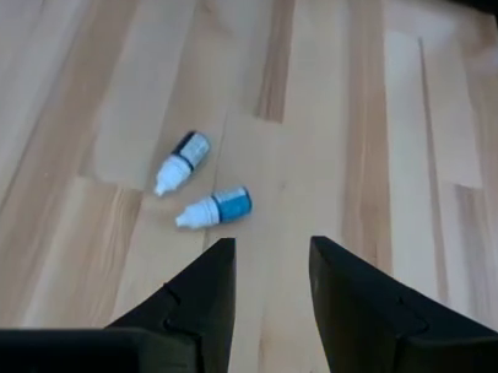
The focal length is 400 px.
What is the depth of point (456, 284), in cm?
28.2
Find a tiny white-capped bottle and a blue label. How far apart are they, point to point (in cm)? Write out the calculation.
Tiny white-capped bottle: at (189, 153), depth ≈ 25.5 cm
Blue label: at (232, 200), depth ≈ 24.8 cm
Gap across the image ≈ 4.1 cm
Depth gap = 25.5 − 24.8 = 0.7 cm
Distance = √(gap across the image² + depth gap²) = √(4.1² + 0.7²) = 4.2 cm
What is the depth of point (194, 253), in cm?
24.7
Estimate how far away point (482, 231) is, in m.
0.307
